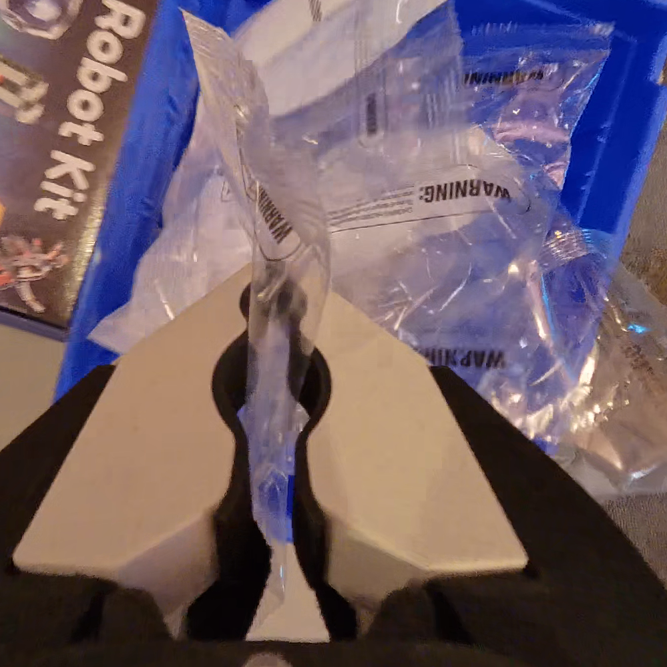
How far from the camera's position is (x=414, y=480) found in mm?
77

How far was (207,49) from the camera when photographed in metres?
0.122

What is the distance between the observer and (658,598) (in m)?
0.067

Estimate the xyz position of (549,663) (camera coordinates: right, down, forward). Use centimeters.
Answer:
(2.1, 3.3, 5.9)

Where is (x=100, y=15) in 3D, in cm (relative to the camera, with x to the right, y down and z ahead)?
(-10.7, -14.5, 22.7)

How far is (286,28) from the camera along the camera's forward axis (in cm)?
18.9

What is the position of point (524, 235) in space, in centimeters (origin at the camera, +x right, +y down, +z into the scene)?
(6.6, -3.6, 20.1)

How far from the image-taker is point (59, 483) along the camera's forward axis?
0.070 metres

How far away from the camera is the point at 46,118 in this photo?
0.748 feet

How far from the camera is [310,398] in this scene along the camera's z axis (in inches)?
4.02

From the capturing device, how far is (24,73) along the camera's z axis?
22.3 centimetres

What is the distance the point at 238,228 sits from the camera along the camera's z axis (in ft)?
0.652
